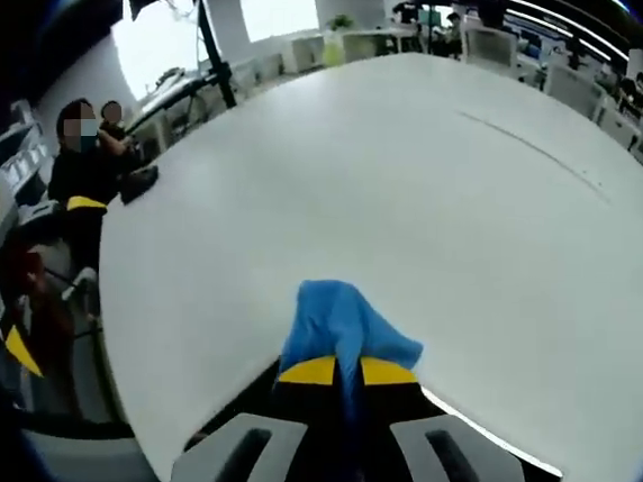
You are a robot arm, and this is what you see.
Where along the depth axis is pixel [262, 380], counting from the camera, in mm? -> 127mm
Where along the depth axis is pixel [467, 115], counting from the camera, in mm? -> 301mm
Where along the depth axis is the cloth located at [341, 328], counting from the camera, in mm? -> 112mm
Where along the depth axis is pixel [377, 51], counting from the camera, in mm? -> 3208mm
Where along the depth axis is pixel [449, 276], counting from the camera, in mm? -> 150mm
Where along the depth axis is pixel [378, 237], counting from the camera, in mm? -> 182mm
